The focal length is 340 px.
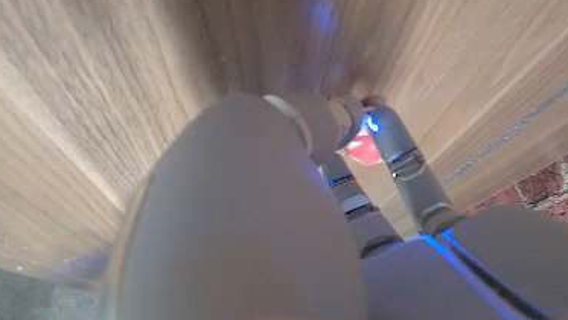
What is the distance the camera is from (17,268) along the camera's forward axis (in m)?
0.257

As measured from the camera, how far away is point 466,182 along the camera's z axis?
0.521m

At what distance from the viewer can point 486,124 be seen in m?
0.318

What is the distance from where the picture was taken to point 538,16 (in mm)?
192

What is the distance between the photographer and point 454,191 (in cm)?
55.8

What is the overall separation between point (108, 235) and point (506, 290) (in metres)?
0.268

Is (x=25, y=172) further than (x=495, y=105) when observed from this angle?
No

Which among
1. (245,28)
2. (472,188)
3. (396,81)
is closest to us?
(245,28)

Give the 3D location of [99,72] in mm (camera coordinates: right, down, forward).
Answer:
(-68, -30, 123)

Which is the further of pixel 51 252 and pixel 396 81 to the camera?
pixel 51 252

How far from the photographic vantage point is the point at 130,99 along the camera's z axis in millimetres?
140

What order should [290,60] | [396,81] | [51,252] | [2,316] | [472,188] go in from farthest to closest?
[2,316]
[472,188]
[51,252]
[396,81]
[290,60]

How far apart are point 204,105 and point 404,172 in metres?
0.093

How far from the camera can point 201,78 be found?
0.144 meters

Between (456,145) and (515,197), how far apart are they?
0.467 meters

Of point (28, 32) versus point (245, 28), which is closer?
point (28, 32)

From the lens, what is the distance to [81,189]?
7.36 inches

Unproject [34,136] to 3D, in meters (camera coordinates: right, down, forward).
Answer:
(-0.107, -0.009, 0.139)

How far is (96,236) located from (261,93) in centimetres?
18.1

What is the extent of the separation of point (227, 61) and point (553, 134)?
45.6 centimetres

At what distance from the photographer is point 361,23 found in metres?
0.150

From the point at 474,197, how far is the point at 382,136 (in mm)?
622

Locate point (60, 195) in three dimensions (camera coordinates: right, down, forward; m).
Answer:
(-0.128, 0.019, 0.185)
